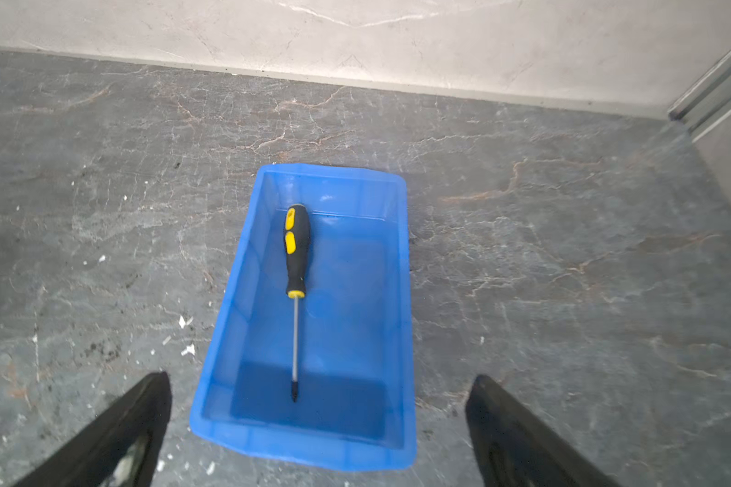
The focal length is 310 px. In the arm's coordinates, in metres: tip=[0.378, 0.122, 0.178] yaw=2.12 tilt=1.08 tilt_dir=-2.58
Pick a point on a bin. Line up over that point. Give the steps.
Bin: pixel (406, 317)
Going straight down, the gripper lands at: (322, 419)
Gap right in the picture ≈ 0.057 m
Gap up in the picture ≈ 0.051 m
Picture right, in the arm's axes = (cos(yaw), sin(yaw)) = (cos(2.12), sin(2.12)) = (-0.522, 0.853)
Picture up, in the arm's axes = (-sin(yaw), cos(yaw)) = (-0.853, -0.522)
Move = gap right · picture right + gap up · picture up = 0.057 · (-0.522, 0.853) + 0.051 · (-0.853, -0.522) = (-0.073, 0.022) m
Goal = tip + move = (0.378, 0.122) + (-0.073, 0.022) = (0.305, 0.144) m
Distance to move = √((-0.073)² + 0.022²) = 0.076 m
Lined up before moving (within 0.02 m)? 0.076 ≥ 0.02, so no
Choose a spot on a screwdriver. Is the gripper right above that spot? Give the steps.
Screwdriver: pixel (297, 270)
Going straight down, the gripper lands at: (322, 419)
Gap right in the picture ≈ -0.021 m
Gap up in the picture ≈ 0.103 m
Picture right, in the arm's axes = (cos(yaw), sin(yaw)) = (cos(2.12), sin(2.12)) = (-0.522, 0.853)
Picture up, in the arm's axes = (-sin(yaw), cos(yaw)) = (-0.853, -0.522)
Move = gap right · picture right + gap up · picture up = -0.021 · (-0.522, 0.853) + 0.103 · (-0.853, -0.522) = (-0.077, -0.072) m
Goal = tip + move = (0.378, 0.122) + (-0.077, -0.072) = (0.301, 0.050) m
Distance to move = √((-0.077)² + (-0.072)²) = 0.105 m
Lined up (within 0.02 m)? 0.105 ≥ 0.02, so no
